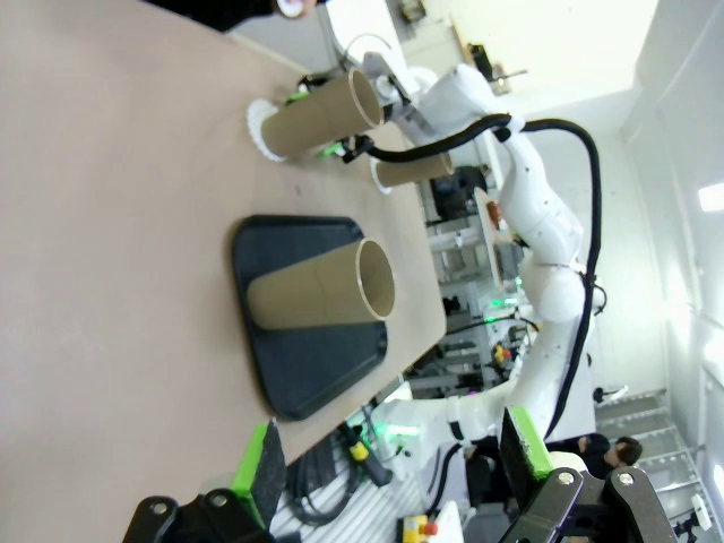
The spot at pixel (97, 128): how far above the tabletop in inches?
0.0 in
